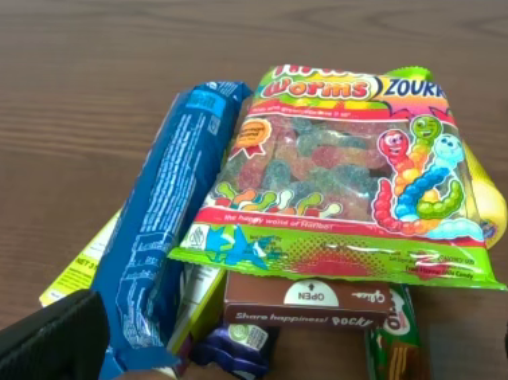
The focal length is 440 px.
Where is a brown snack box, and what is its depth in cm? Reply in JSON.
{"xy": [266, 301], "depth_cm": 19.1}
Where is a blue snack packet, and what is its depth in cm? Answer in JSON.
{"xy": [137, 275], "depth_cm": 18.4}
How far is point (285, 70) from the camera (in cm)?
28.0
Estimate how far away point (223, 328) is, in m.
0.205
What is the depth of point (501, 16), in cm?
51.5
